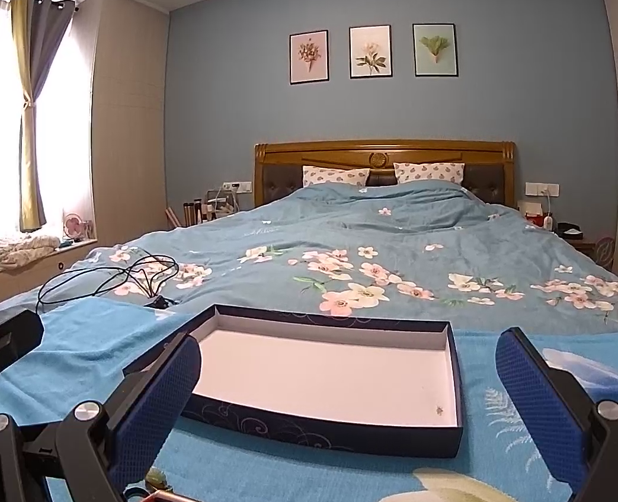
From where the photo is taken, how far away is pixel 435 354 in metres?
0.380

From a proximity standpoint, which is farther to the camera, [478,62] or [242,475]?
[478,62]

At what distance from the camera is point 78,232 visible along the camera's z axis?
2312mm

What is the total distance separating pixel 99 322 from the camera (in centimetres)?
47.3

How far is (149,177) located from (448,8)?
2.672 meters

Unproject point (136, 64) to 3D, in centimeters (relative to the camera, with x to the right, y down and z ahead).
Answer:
(-145.1, -148.1, 245.5)

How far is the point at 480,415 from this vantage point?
0.875ft

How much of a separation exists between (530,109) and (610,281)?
1.753m

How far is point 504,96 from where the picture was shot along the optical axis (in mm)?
2024

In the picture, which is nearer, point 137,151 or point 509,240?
point 509,240

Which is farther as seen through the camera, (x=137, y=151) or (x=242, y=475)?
(x=137, y=151)

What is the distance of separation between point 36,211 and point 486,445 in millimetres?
2797

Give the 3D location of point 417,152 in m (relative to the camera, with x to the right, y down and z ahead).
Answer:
(0.694, -0.639, 2.218)

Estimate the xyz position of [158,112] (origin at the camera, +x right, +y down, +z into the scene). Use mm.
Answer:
(-1331, -1174, 2808)

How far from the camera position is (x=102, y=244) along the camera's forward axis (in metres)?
2.406

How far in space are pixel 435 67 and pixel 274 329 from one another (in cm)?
232.3

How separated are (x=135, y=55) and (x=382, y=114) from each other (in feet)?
6.714

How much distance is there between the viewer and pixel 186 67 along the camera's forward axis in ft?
8.947

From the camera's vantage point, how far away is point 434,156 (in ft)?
7.133

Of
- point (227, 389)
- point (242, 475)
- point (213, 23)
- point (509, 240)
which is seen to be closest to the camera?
point (242, 475)

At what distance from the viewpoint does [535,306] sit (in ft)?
2.143

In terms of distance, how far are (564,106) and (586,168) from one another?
1.521 feet

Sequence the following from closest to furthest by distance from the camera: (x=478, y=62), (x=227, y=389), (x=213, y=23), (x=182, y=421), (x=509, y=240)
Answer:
1. (x=182, y=421)
2. (x=227, y=389)
3. (x=509, y=240)
4. (x=478, y=62)
5. (x=213, y=23)
